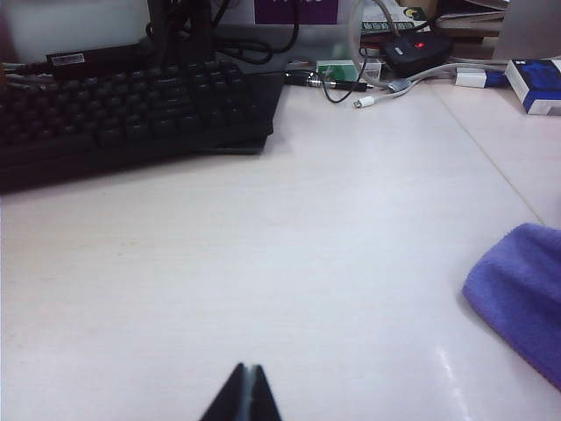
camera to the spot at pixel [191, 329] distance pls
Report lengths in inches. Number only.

9.5

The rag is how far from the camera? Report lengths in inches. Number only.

9.4

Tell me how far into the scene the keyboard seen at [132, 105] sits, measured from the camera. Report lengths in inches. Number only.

15.6

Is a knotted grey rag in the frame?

Nope.

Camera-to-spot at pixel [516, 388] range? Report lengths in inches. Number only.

8.4

